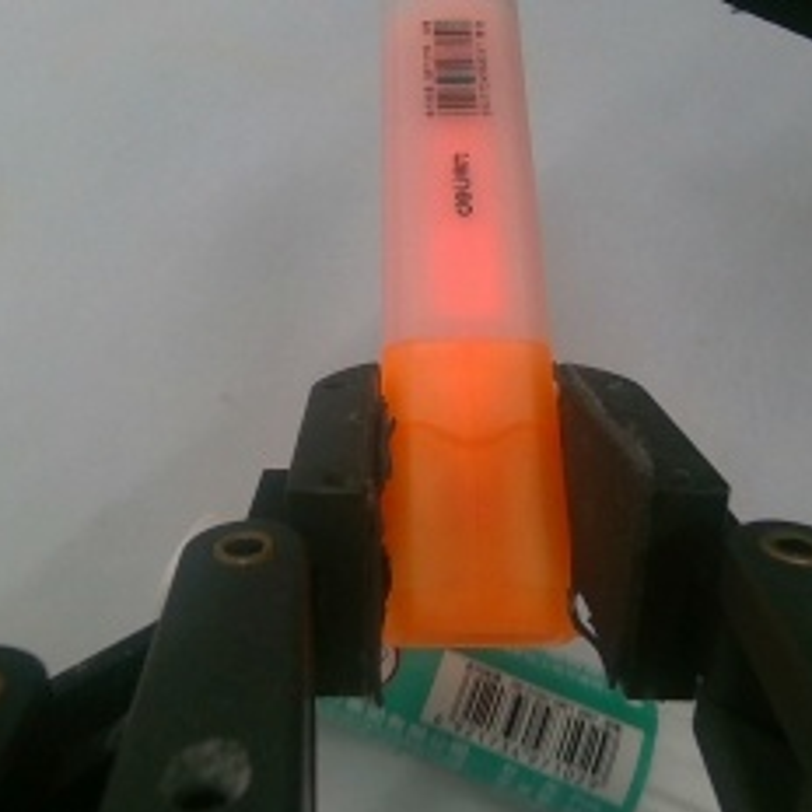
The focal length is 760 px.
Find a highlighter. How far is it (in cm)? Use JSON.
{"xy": [470, 495], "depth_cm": 8.5}
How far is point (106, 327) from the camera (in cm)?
18.1
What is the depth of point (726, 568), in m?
0.071
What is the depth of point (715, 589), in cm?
7.2
